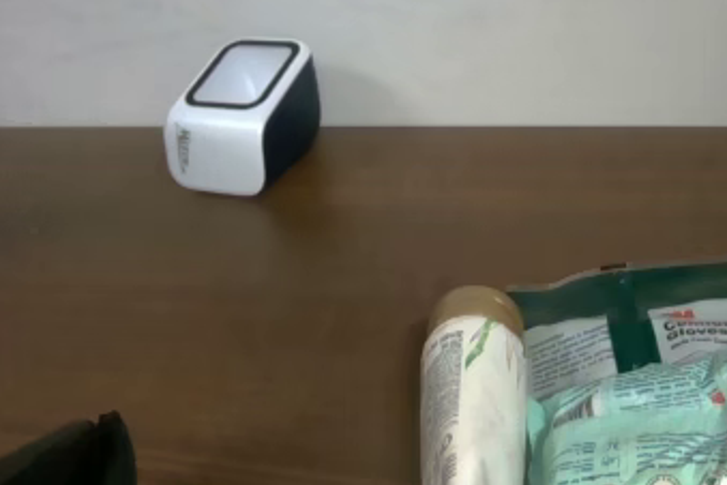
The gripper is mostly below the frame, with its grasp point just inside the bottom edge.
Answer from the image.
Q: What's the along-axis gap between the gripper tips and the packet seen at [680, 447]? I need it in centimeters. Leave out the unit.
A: 11.2
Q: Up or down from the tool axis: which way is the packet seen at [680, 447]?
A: down
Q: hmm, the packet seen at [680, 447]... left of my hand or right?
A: right
